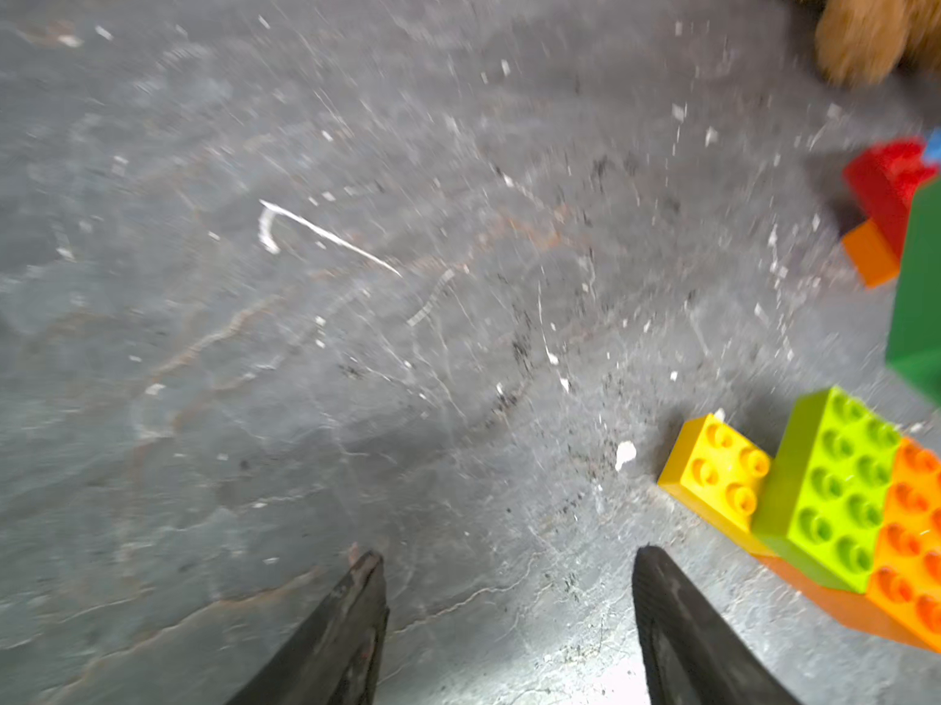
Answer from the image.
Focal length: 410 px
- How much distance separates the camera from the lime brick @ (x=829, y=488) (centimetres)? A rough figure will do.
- 15 cm.
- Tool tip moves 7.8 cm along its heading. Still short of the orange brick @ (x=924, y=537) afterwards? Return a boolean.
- False
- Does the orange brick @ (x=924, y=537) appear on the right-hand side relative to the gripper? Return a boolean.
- True
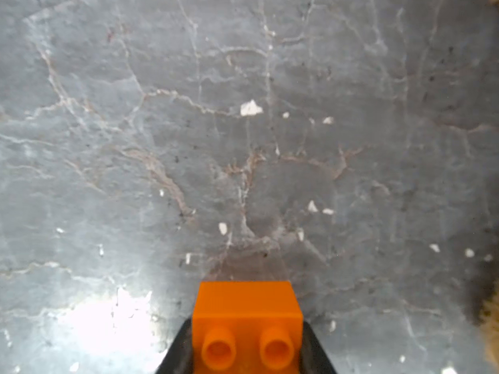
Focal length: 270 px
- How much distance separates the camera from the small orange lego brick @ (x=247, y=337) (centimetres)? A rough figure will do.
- 7 cm.
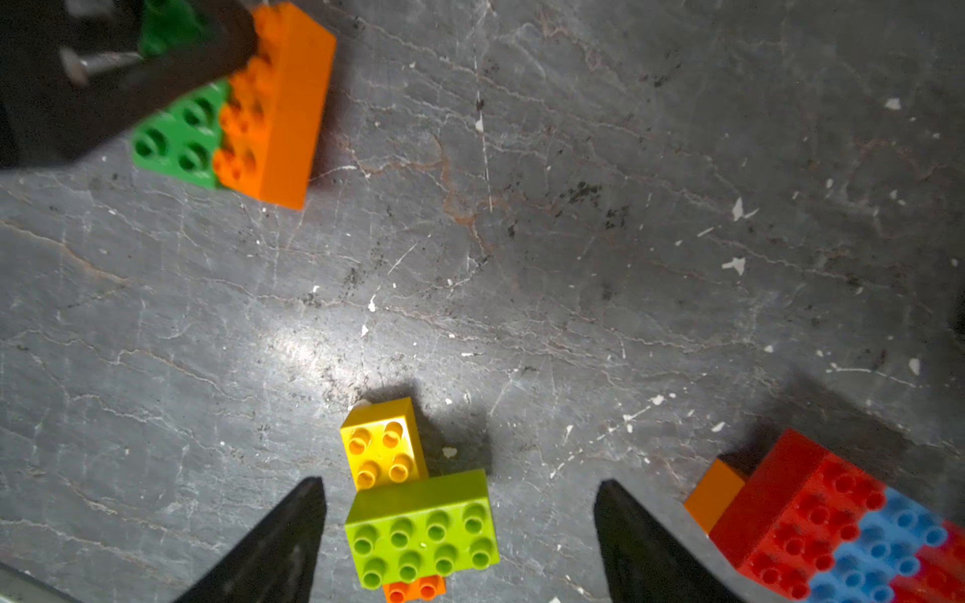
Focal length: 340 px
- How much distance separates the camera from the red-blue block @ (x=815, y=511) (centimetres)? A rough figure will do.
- 14 cm.
